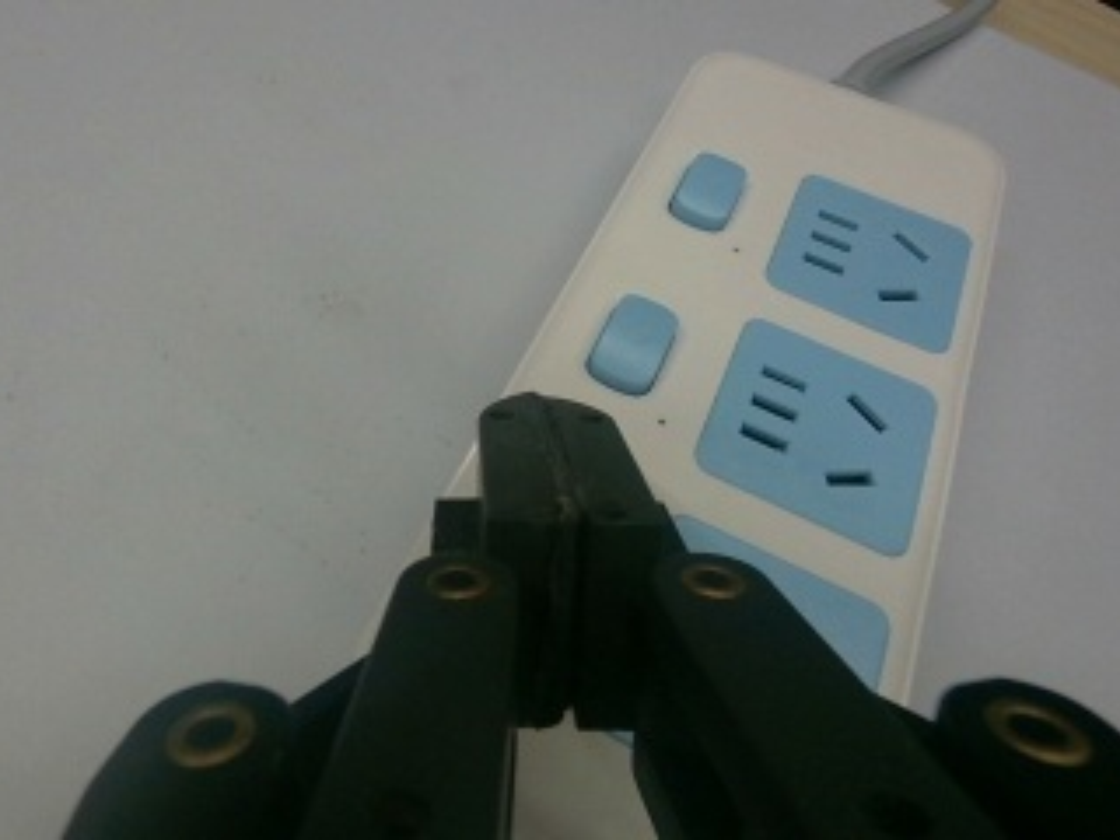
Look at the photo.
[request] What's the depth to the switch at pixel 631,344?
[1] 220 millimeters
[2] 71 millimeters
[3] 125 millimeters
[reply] 3
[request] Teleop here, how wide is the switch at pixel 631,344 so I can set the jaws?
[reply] 12 millimeters
